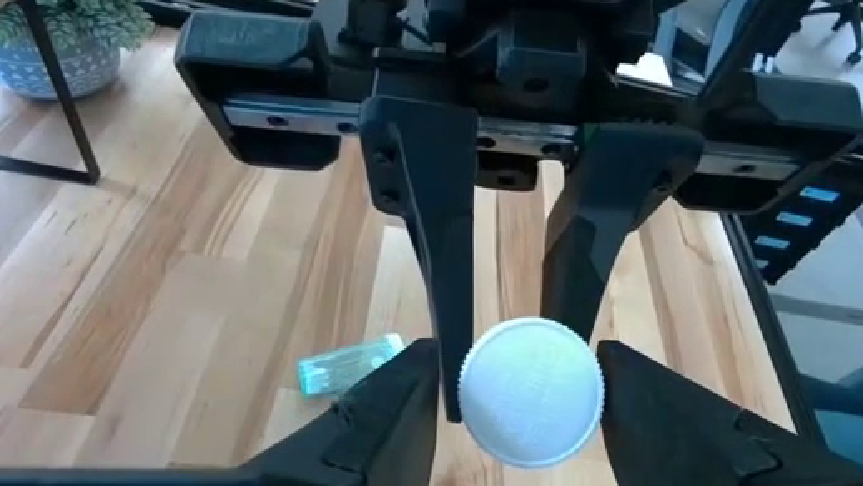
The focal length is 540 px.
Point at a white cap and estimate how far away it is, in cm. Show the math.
Position in the image: (531, 376)
Endpoints: (531, 318), (531, 466)
Apparent size = 466 - 318 = 148 px
Actual size ~ 2.5 cm
Distance from the camera = focal length * actual size / apparent size = 540 * 2.5 / 148 = 9.1 cm
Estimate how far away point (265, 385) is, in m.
0.32
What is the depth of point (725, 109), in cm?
15.4
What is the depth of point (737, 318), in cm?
44.7
